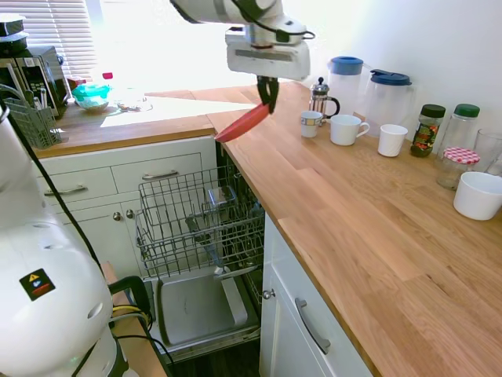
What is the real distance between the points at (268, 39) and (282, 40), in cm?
2.9
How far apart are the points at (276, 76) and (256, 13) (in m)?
0.17
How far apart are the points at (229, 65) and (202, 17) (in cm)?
16.7
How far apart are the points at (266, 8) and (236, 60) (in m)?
0.19
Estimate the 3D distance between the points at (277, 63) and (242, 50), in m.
0.09
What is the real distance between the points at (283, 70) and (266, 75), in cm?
5.4
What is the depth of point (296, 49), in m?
0.59
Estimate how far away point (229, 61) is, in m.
0.70
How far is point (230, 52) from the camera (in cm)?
68.5
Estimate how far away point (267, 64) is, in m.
0.66
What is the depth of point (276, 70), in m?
0.65
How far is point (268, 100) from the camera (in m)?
0.72
